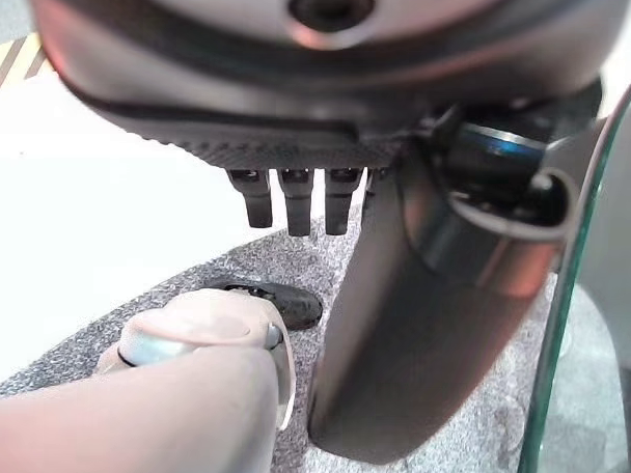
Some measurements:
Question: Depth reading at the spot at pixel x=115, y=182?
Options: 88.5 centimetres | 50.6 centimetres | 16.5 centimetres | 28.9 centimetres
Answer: 50.6 centimetres

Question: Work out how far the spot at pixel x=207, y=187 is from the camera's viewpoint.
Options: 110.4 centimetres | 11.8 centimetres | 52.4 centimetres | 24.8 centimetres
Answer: 52.4 centimetres

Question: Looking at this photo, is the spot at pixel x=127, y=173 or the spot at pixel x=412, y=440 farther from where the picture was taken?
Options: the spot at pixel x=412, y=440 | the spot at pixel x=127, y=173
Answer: the spot at pixel x=127, y=173

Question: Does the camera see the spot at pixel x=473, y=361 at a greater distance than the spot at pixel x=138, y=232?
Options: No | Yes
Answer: No

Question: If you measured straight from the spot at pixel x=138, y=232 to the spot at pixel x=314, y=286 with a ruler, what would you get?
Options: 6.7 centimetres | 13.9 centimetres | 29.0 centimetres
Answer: 29.0 centimetres

